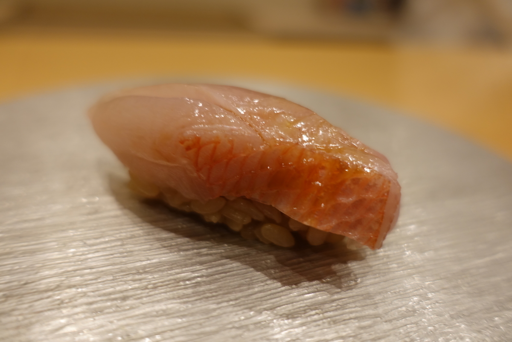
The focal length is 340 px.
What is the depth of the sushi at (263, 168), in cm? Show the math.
Endpoints: (90, 109), (399, 196)
Actual size ≈ 8.7 cm
Size in pixels = √((399 - 90)² + (196 - 109)²) = 321 px
Depth = focal length · actual size / size in pixels = 340 · 8.7 / 321 = 9.2 cm
